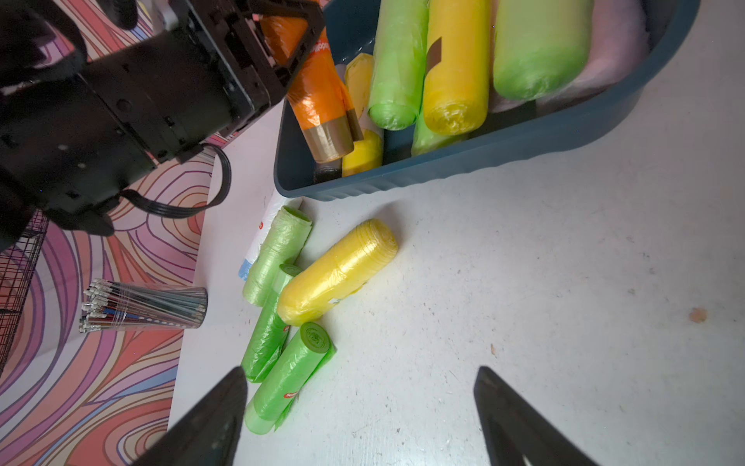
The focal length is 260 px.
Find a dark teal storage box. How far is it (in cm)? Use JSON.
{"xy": [516, 136], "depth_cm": 15.8}
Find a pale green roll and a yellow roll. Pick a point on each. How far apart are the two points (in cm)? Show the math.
Pale green roll: pixel (544, 30), depth: about 14.7 cm
Yellow roll: pixel (366, 249), depth: about 25.9 cm
Difference in the image plane: about 15.7 cm
Depth difference = 25.9 - 14.7 = 11.2 cm
Distance = sqrt(difference in the image plane^2 + depth difference^2) = sqrt(15.7^2 + 11.2^2) = 19.3 cm
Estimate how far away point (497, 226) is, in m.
0.221
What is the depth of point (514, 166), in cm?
22.2
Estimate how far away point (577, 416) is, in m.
0.167
